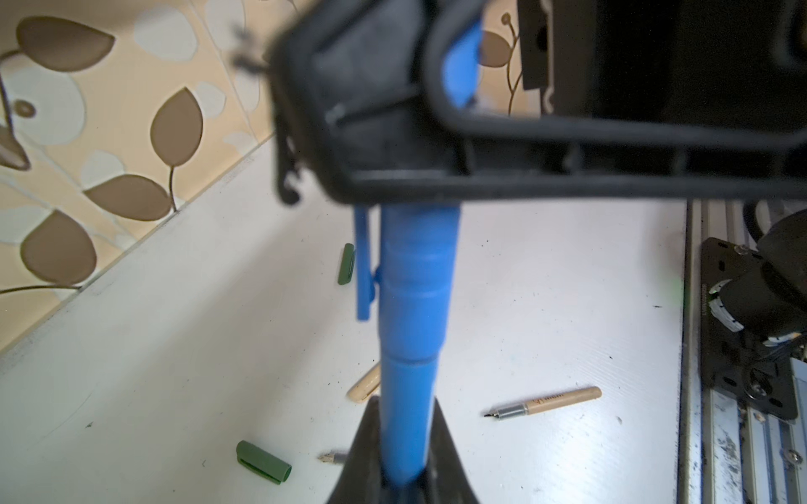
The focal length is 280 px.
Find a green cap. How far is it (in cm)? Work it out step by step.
Pixel: (262, 463)
Endpoints: (236, 449), (288, 476)
Size in pixels = sqrt((288 - 236)**2 + (476 - 449)**2) = 59 px
True size ~ 5.9 cm
Distance from the camera = focal length * true size / size in pixels = 280 * 5.9 / 59 = 28.0 cm
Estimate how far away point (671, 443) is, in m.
0.266
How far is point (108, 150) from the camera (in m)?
0.390
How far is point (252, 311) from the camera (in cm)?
36.2
